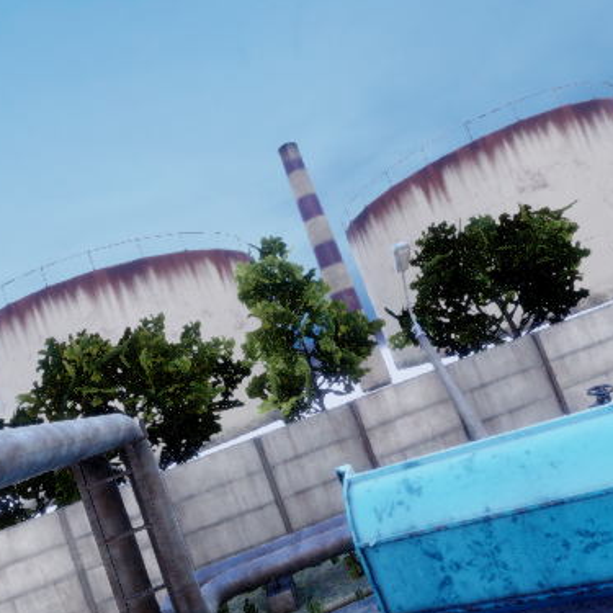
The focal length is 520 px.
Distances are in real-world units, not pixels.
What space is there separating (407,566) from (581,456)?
3.07 metres

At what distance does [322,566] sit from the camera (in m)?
13.3

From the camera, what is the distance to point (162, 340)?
18613mm

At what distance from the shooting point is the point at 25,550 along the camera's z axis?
13.7 metres

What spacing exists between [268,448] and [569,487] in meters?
8.78

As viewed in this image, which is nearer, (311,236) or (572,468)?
(572,468)

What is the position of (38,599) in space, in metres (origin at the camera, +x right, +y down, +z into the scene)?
(-7.40, 8.10, 13.52)

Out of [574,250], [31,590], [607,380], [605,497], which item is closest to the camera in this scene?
[605,497]

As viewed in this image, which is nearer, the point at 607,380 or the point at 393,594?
the point at 393,594

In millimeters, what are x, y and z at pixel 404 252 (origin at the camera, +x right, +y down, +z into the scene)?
(2718, -1417, 14950)

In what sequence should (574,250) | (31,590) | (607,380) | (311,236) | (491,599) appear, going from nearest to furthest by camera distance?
(491,599) → (31,590) → (607,380) → (574,250) → (311,236)

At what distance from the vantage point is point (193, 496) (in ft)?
46.4

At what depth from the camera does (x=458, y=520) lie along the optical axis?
7636 millimetres

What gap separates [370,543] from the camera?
799 cm

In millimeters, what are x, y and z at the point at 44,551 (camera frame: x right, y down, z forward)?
(-7272, 6854, 13738)

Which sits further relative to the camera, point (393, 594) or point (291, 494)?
point (291, 494)

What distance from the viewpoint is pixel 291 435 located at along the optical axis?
14564 millimetres

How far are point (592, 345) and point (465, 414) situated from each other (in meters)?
4.80

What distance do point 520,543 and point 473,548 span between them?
0.67 m

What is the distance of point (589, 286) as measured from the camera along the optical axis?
81.0 m

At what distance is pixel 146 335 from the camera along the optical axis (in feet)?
57.6

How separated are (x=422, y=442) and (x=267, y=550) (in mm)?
5436

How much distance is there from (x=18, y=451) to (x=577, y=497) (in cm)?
701
